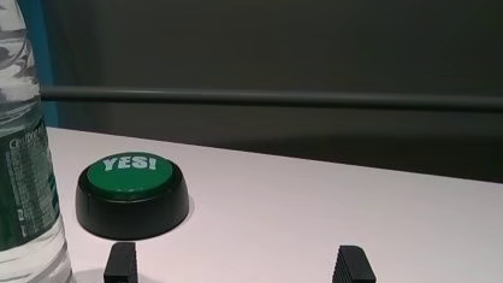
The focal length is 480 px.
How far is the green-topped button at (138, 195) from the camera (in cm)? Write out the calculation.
Physical span ≈ 8.1 cm
Edges: (76, 195), (187, 195)
Span in pixels = 187 - 76 = 111 px
Distance = focal length × physical span / span in pixels = 480 × 8.1 / 111 = 35.0 cm
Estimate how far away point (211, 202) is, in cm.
38.5
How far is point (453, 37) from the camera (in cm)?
83.5
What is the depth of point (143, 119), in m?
1.02
